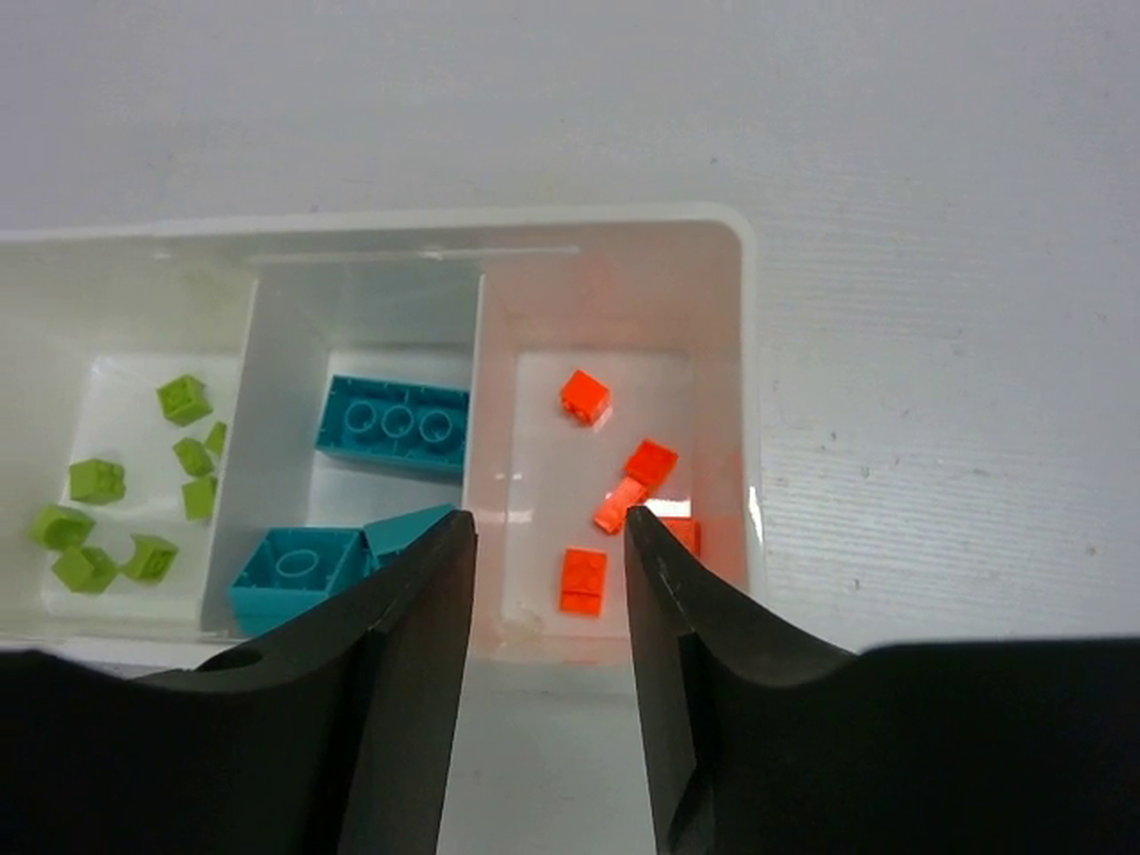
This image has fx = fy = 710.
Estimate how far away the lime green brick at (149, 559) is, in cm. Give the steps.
True size ≈ 1.9 cm
Opposite edges: (142, 581), (157, 537)
Apparent size = √((157 - 142)² + (581 - 537)²) = 46 px
Depth = focal length · true size / apparent size = 710 · 1.9 / 46 = 29.3 cm
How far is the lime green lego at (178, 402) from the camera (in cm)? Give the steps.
True size ≈ 2.0 cm
Opposite edges: (162, 411), (204, 390)
Apparent size = √((204 - 162)² + (411 - 390)²) = 47 px
Depth = focal length · true size / apparent size = 710 · 2.0 / 47 = 30.2 cm
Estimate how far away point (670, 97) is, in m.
0.336
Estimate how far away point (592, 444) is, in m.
0.291
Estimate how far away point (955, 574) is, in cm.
26.6
